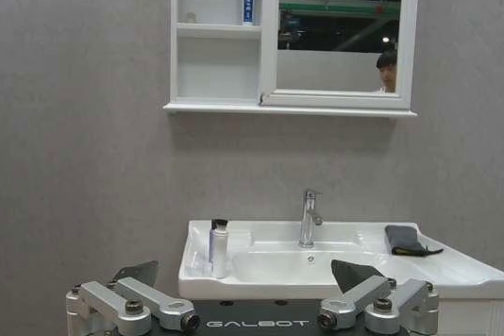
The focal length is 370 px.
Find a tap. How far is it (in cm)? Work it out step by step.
Location: (311, 219)
Endpoints: (308, 247), (315, 191)
Span in the image = √((315 - 308)² + (247 - 191)²) = 56 px
True span ≈ 19.2 cm
Depth = focal length × true span / span in the image = 370 × 19.2 / 56 = 126.9 cm
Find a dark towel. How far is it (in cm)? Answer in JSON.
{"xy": [404, 243], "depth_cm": 115.1}
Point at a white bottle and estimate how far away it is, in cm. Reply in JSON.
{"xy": [219, 234], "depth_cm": 90.6}
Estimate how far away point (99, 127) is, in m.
1.202
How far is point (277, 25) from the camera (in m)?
1.090
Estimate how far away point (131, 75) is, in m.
1.189
